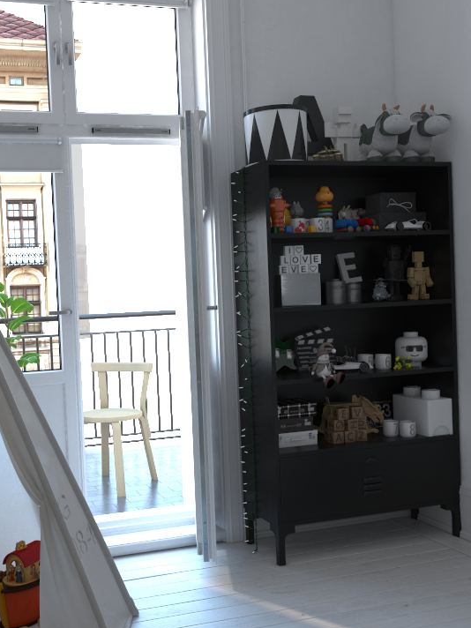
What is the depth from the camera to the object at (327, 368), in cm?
329.1
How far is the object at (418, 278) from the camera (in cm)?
357.8
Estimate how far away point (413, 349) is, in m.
3.53
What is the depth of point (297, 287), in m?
3.31
